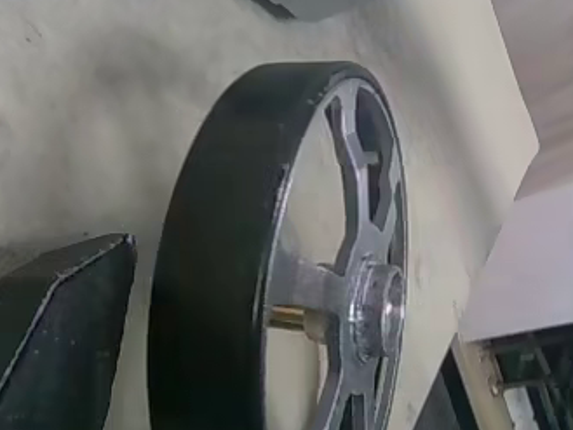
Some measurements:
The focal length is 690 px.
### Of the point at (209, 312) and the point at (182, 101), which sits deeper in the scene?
The point at (182, 101)

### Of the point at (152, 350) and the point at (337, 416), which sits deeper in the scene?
The point at (337, 416)

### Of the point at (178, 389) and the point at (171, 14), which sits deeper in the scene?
The point at (171, 14)

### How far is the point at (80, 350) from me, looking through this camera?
8.4 cm

